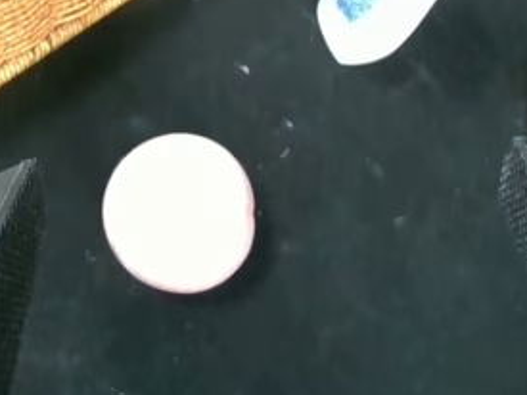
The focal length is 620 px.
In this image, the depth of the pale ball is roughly 259 mm.
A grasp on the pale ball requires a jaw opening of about 65 mm.
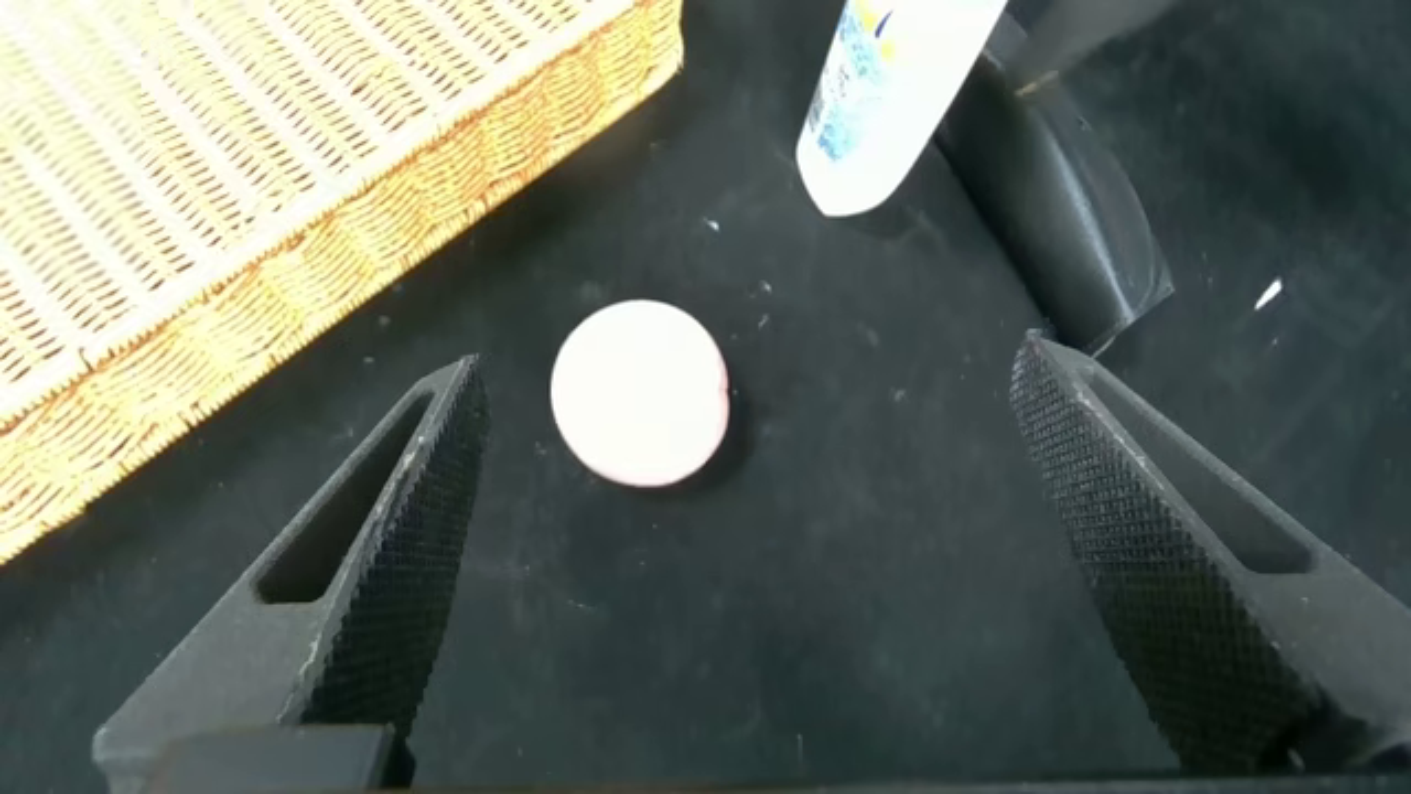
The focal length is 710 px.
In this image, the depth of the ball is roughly 256 mm.
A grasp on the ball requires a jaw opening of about 65 mm.
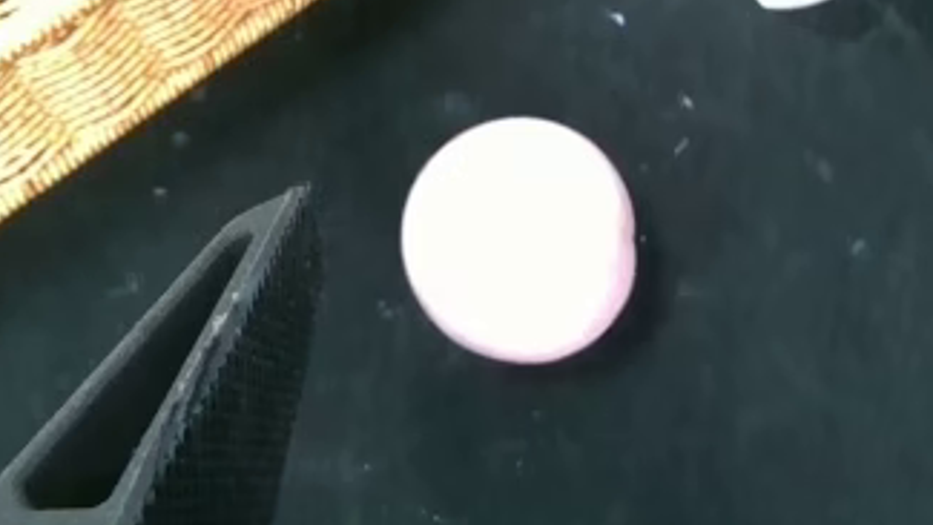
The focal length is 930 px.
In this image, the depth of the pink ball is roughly 252 mm.
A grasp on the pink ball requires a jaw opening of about 64 mm.
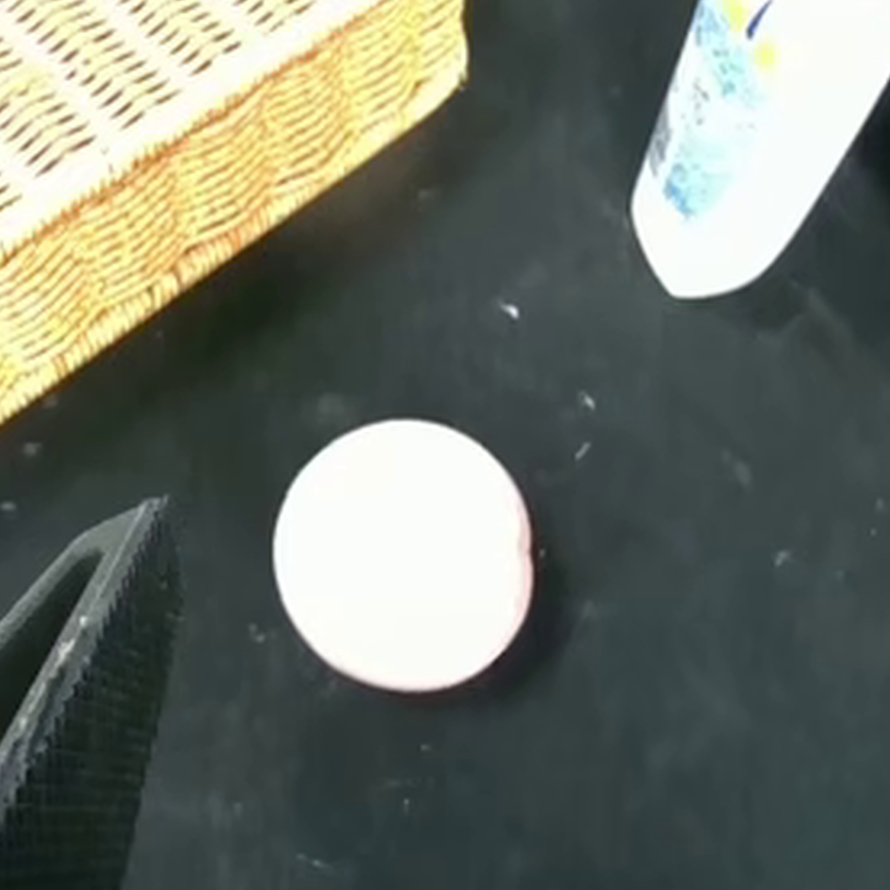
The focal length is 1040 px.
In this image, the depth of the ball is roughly 256 mm.
